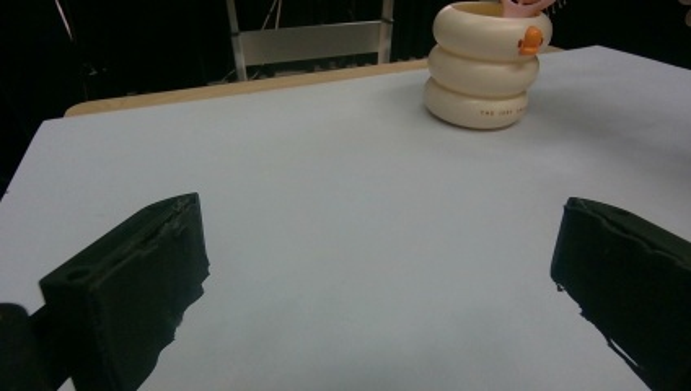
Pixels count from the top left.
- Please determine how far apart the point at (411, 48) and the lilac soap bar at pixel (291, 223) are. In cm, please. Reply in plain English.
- There isn't a lilac soap bar in this view.
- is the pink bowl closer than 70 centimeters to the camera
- I can't find the pink bowl in this picture.
